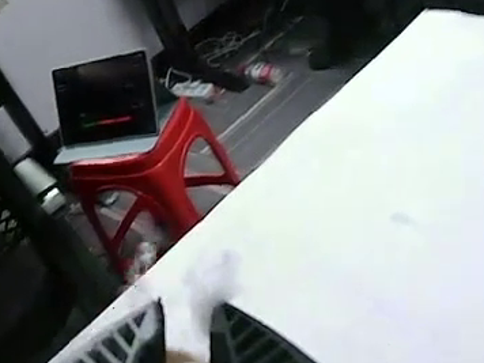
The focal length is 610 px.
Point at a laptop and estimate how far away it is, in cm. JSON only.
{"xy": [105, 97], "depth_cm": 132.6}
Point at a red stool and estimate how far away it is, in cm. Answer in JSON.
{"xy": [152, 177], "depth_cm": 129.9}
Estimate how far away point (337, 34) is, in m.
2.029
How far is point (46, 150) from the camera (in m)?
1.947
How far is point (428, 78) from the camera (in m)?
0.615
